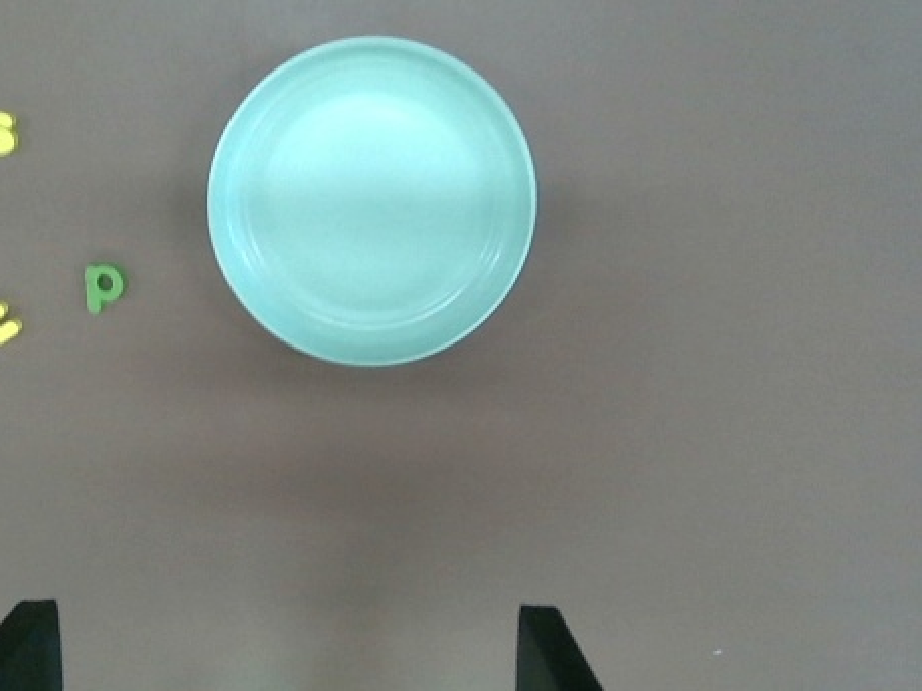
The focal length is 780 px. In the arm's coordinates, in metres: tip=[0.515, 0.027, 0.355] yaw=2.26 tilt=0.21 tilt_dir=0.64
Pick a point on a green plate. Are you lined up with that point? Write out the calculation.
Green plate: pixel (369, 202)
Spot straight below the gripper: (332, 258)
Gap right in the image ~ 0.024 m
Gap up in the image ~ 0.036 m
Image right, in the arm's axes = (cos(yaw), sin(yaw)) = (cos(2.26), sin(2.26)) = (-0.636, 0.772)
Image up, in the arm's axes = (-sin(yaw), cos(yaw)) = (-0.772, -0.636)
Move = gap right * image right + gap up * image up = 0.024 * (-0.636, 0.772) + 0.036 * (-0.772, -0.636) = (-0.043, -0.004) m
New position = tip + move = (0.515, 0.027) + (-0.043, -0.004) = (0.472, 0.023) m
Distance to move = sqrt((-0.043)**2 + (-0.004)**2) = 0.043 m
Lined up (within 0.02 m)? 0.043 >= 0.02, so no
